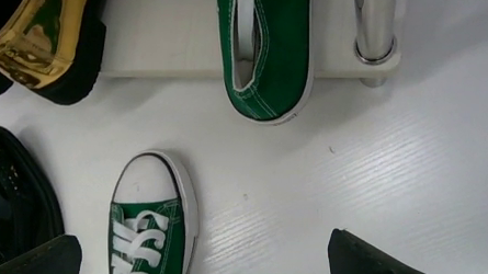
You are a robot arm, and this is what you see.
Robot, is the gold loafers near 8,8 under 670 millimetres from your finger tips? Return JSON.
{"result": true}
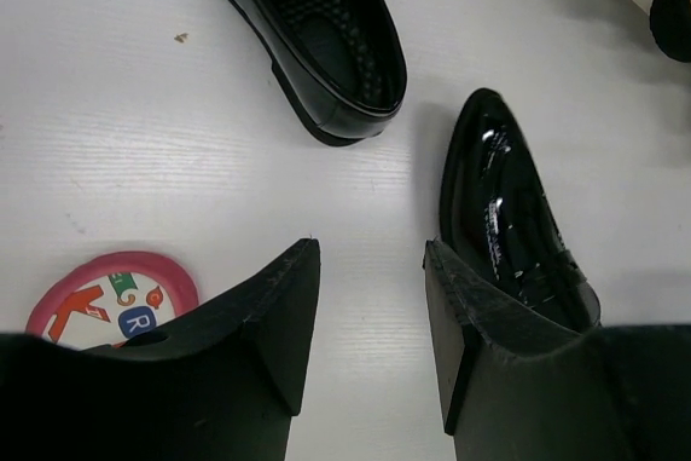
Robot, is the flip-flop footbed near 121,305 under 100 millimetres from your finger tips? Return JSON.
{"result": false}
